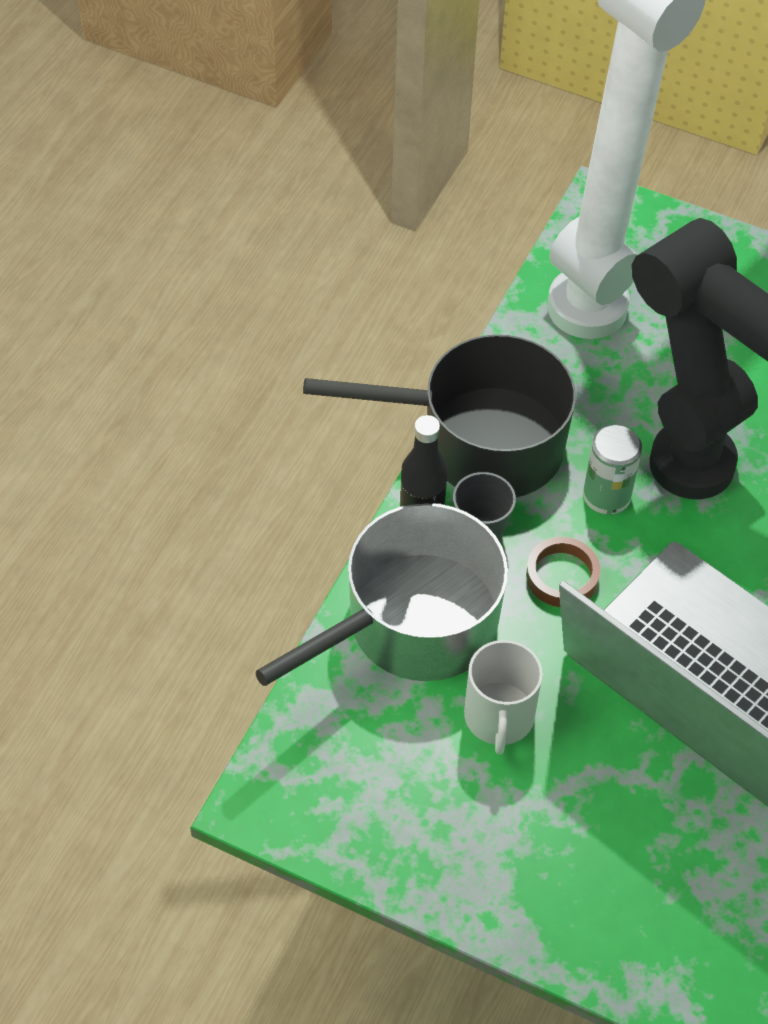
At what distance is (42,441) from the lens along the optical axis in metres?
3.41

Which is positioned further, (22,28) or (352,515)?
(22,28)

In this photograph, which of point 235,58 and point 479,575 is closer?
point 479,575

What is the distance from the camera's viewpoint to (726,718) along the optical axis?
6.979ft

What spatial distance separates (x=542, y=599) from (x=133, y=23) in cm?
202.7

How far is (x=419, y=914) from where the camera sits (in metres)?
2.18

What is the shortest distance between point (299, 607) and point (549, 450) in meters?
0.87

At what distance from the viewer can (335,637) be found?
2.25m

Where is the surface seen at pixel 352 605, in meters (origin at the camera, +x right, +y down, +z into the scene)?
(-0.040, 0.119, 2.340)

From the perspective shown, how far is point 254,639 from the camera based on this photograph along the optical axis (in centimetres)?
317.9

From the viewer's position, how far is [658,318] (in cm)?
271.5

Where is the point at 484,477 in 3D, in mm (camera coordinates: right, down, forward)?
(133, -46, 2447)

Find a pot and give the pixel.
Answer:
[488,408]

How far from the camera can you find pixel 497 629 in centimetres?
240.1

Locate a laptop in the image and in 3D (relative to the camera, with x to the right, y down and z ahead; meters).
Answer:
(697, 640), at (0.405, 0.166, 2.387)

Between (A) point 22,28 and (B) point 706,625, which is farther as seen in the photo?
(A) point 22,28

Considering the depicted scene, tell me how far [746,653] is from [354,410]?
1263 mm

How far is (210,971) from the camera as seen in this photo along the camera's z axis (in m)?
2.84

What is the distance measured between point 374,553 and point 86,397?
4.005 feet
